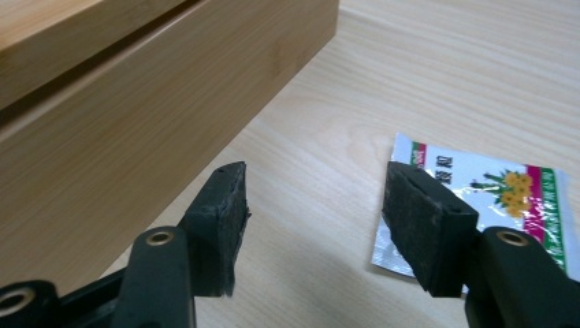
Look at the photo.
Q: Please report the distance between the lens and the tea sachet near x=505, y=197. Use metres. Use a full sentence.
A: Measured from the camera, the tea sachet near x=505, y=197 is 0.132 m away.
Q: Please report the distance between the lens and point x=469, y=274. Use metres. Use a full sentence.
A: Measured from the camera, point x=469, y=274 is 0.068 m away.
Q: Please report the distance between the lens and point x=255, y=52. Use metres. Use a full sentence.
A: Measured from the camera, point x=255, y=52 is 0.145 m away.
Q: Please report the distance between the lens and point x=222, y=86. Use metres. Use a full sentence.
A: Measured from the camera, point x=222, y=86 is 0.136 m away.
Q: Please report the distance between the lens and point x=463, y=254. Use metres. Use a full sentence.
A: Measured from the camera, point x=463, y=254 is 0.070 m away.
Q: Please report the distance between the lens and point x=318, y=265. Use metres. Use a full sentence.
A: Measured from the camera, point x=318, y=265 is 0.128 m away.
